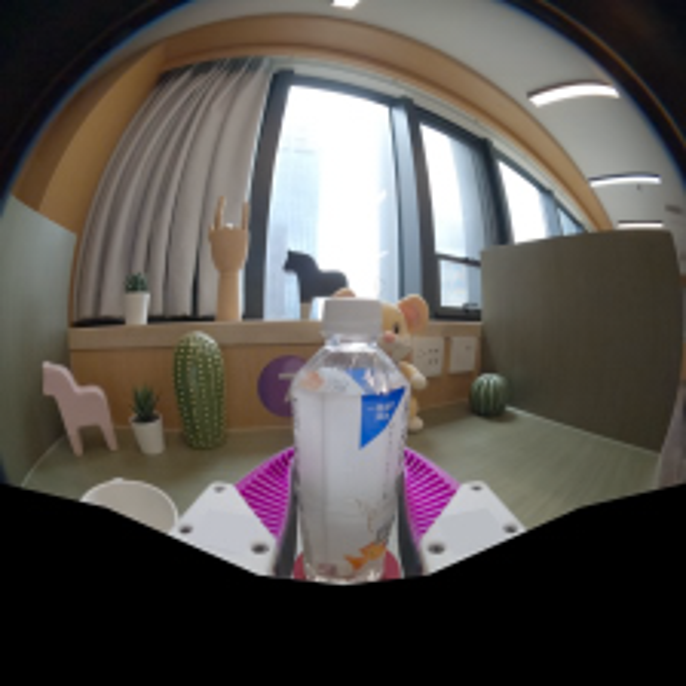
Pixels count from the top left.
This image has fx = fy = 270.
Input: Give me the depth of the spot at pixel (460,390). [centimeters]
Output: Roughly 63.0 cm.
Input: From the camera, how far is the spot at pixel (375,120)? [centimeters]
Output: The spot at pixel (375,120) sits about 116.1 cm away.
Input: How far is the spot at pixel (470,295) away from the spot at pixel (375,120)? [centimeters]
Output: That's roughly 119.0 cm.
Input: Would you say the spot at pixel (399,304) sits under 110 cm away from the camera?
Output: Yep
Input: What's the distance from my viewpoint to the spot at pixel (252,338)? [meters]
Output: I'd estimate 0.453 m.
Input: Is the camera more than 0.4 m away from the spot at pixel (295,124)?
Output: Yep
